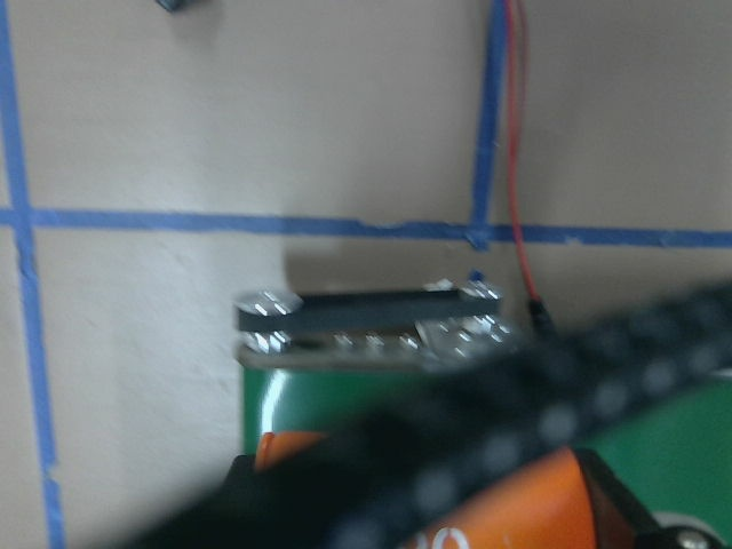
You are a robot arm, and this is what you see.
the depth at the point at (625, 431)? Write numbers in words. Answer: twenty-four centimetres
Please report the distance between the lens and the point at (109, 482). Write numbers in words. Answer: thirty-two centimetres
Please determine how far apart the point at (227, 323) and the point at (585, 437) are. Write numbers in words. Answer: nineteen centimetres
the depth at the point at (585, 437)? Write numbers in words. Answer: twenty centimetres
Tell me how far into the scene the point at (193, 201) sits, measured from the camera. Write numbers in words. Answer: twenty-eight centimetres
